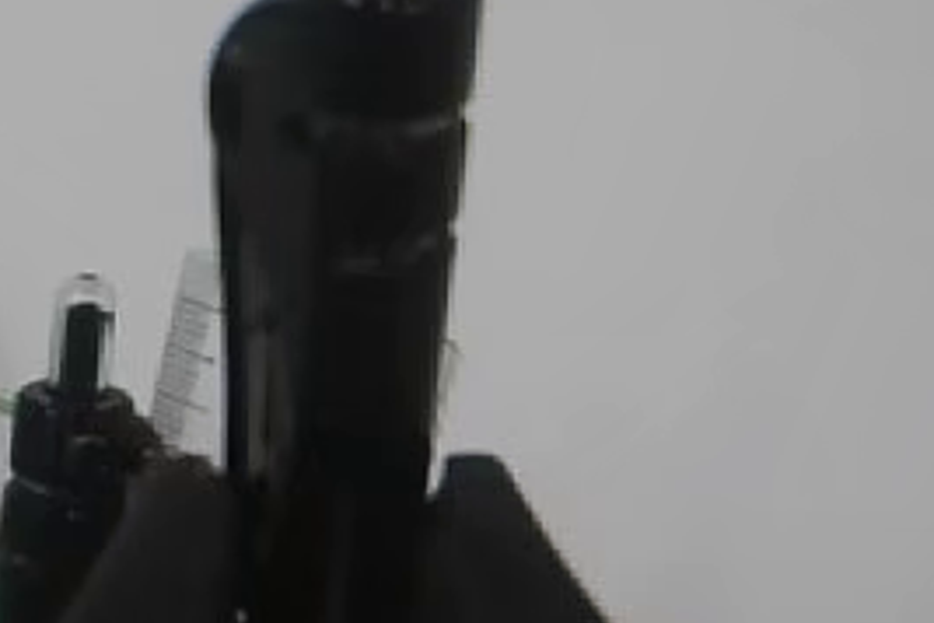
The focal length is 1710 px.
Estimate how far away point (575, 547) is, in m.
0.314
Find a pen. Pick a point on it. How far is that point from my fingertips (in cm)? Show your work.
Where the fingertips would meet: at (315, 506), depth ≈ 12.1 cm
Pen: at (344, 71), depth ≈ 9.8 cm
Ahead = object depth − fingertip depth = 9.8 − 12.1 = -2.3 cm
Right of the fingertips ≈ 0.2 cm
Down from the fingertips ≈ -3.0 cm
Total distance = √(ahead² + right² + down²) = √((-2.3)² + 0.2² + (-3.0)²) = 3.8 cm
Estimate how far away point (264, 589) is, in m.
0.113
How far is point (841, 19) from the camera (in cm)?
44.2
